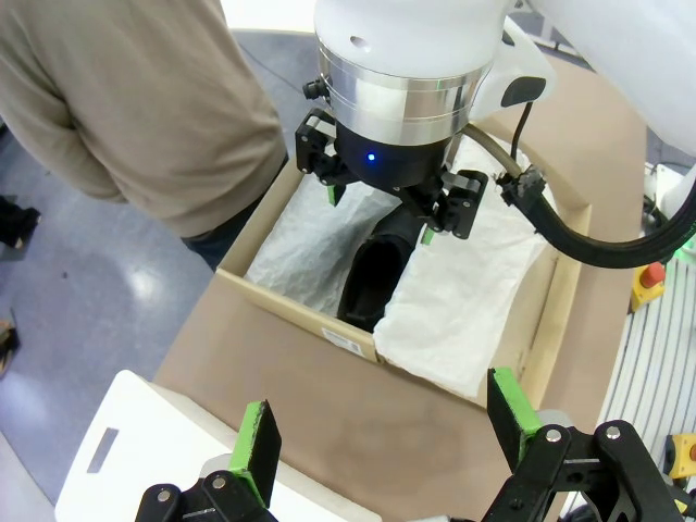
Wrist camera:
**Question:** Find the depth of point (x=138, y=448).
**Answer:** Around 0.434 meters.

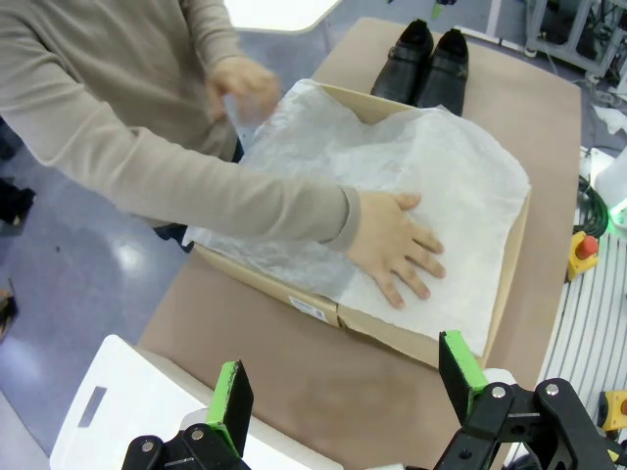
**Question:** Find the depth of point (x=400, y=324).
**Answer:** Around 0.387 meters.

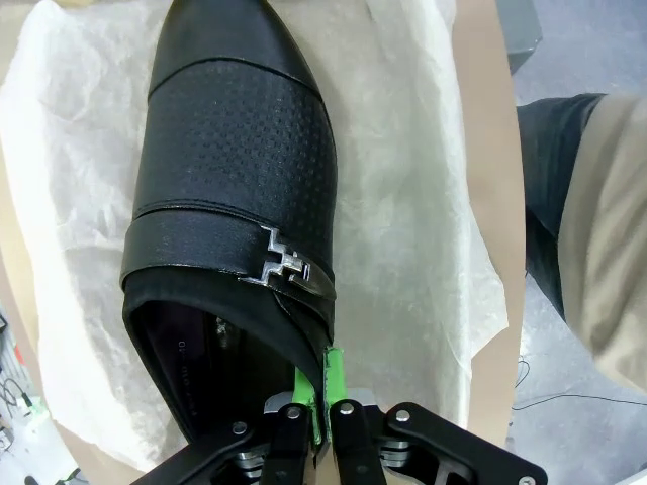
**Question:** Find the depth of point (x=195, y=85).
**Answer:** Around 0.114 meters.

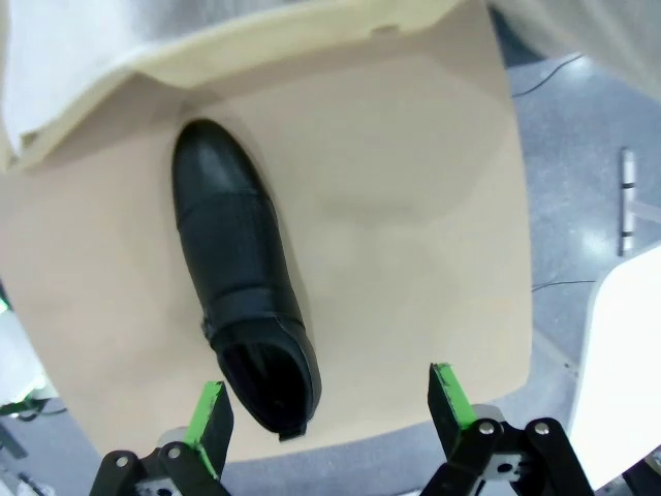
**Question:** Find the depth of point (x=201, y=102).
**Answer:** Around 0.298 meters.

